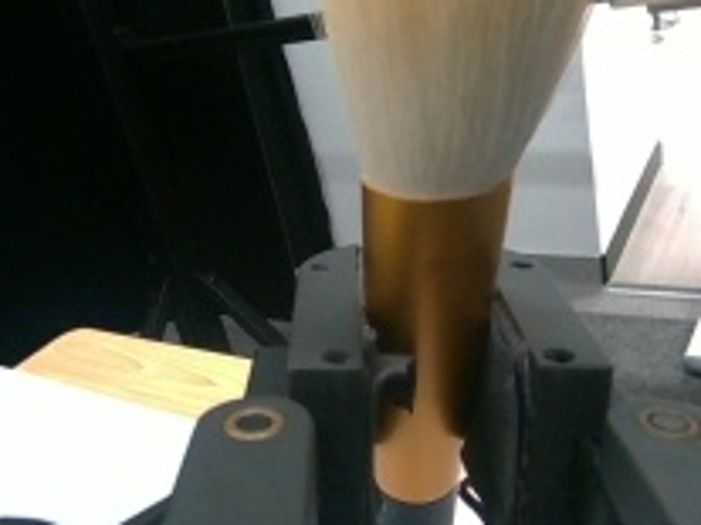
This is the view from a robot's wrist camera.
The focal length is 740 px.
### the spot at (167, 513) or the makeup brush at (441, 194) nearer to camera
the spot at (167, 513)

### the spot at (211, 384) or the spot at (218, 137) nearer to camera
the spot at (211, 384)

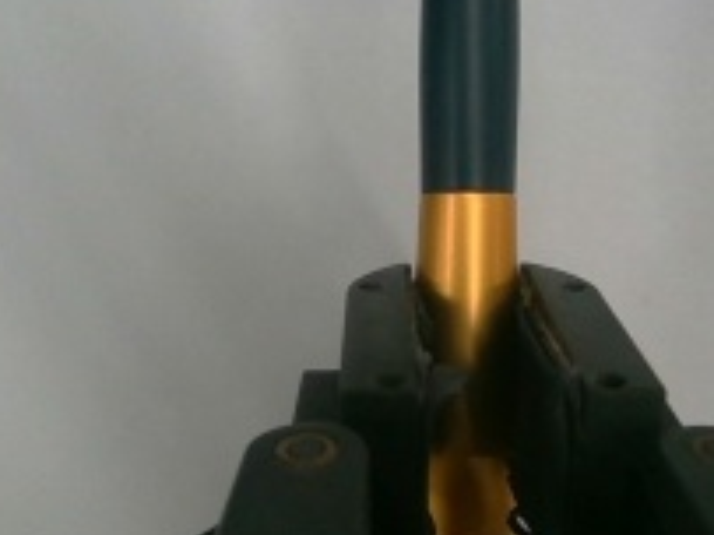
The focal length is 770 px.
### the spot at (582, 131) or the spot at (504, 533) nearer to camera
the spot at (504, 533)

